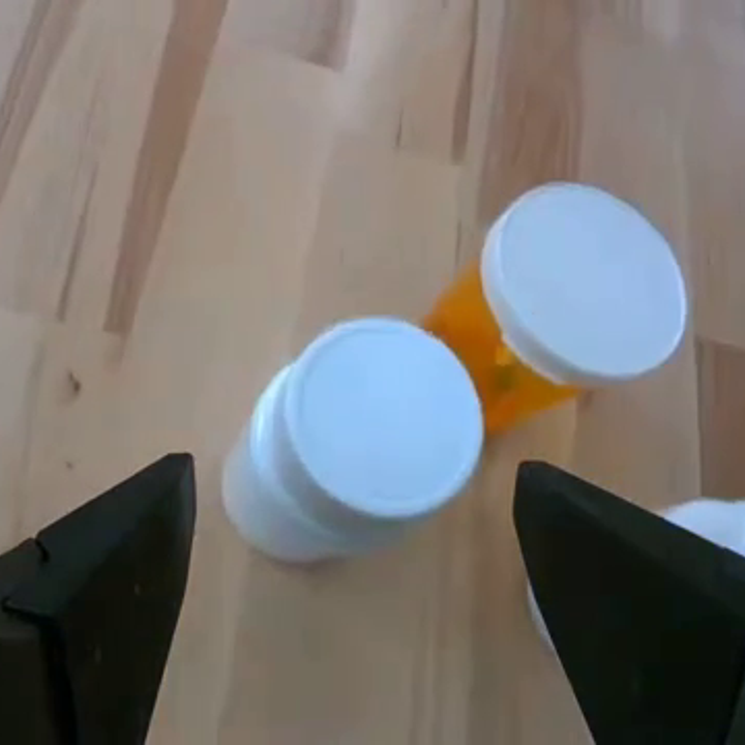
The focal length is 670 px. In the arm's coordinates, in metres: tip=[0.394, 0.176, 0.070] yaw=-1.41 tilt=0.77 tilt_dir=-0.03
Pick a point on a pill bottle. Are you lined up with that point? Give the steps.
Pill bottle: at (352, 458)
Spot straight below the gripper: (366, 494)
Error right in the picture: about -0.003 m
Error up in the picture: about 0.006 m
Picture right, in the arm's axes = (cos(yaw), sin(yaw)) = (cos(-1.41), sin(-1.41)) = (0.160, -0.987)
Picture up, in the arm's axes = (-sin(yaw), cos(yaw)) = (0.987, 0.160)
Move = error right * picture right + error up * picture up = -0.003 * (0.160, -0.987) + 0.006 * (0.987, 0.160) = (0.005, 0.004) m
Goal = tip + move = (0.394, 0.176) + (0.005, 0.004) = (0.399, 0.180) m
Distance to move = sqrt(0.005^2 + 0.004^2) = 0.006 m
Lined up (within 0.02 m)? 0.006 < 0.02, so yes
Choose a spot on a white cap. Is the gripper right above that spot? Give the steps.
White cap: at (578, 265)
Spot straight below the gripper: (366, 494)
Error right in the picture: about 0.048 m
Error up in the picture: about 0.050 m
Picture right, in the arm's axes = (cos(yaw), sin(yaw)) = (cos(-1.41), sin(-1.41)) = (0.160, -0.987)
Picture up, in the arm's axes = (-sin(yaw), cos(yaw)) = (0.987, 0.160)
Move = error right * picture right + error up * picture up = 0.048 * (0.160, -0.987) + 0.050 * (0.987, 0.160) = (0.057, -0.039) m
Goal = tip + move = (0.394, 0.176) + (0.057, -0.039) = (0.451, 0.137) m
Distance to move = sqrt(0.057^2 + (-0.039)^2) = 0.069 m
Lined up (within 0.02 m)? 0.069 >= 0.02, so no
